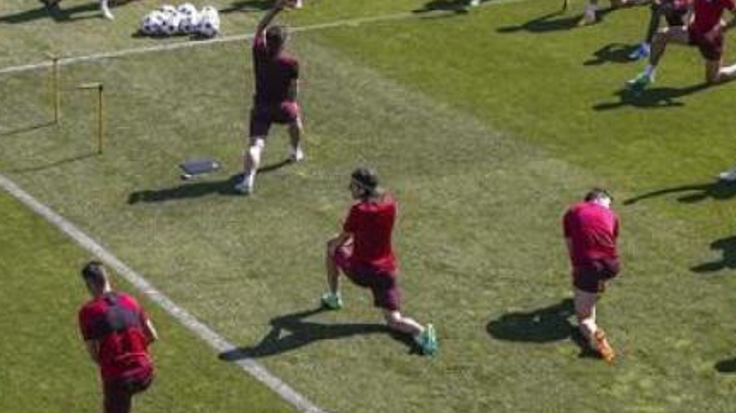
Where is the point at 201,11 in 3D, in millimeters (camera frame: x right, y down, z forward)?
(-2534, -2979, 30783)

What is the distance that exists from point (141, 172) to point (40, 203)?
5.17 ft

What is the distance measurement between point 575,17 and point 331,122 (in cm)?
629

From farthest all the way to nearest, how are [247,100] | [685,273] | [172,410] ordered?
[247,100]
[685,273]
[172,410]

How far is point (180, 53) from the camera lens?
2971 cm

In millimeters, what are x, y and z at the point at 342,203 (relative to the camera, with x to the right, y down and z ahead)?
(-309, -41, 24246)

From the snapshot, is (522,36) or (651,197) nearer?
(651,197)

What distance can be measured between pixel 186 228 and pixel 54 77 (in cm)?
419

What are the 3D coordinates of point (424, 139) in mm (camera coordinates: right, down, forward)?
(733, -869, 26373)

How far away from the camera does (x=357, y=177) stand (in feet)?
66.5

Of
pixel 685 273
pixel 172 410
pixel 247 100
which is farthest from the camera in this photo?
pixel 247 100

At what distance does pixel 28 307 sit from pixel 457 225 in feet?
17.3

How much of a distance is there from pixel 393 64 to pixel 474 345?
31.0 feet

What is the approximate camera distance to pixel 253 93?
1111 inches

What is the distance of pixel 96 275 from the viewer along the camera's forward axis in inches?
708

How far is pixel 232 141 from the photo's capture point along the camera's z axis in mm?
26251

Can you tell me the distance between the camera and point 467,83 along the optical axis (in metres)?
28.6

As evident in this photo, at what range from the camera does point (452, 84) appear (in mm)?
28522

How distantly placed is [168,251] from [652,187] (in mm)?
6192

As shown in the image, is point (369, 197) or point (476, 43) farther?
point (476, 43)

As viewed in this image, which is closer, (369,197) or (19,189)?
(369,197)

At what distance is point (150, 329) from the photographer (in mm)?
18187

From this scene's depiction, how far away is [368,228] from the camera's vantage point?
20384mm
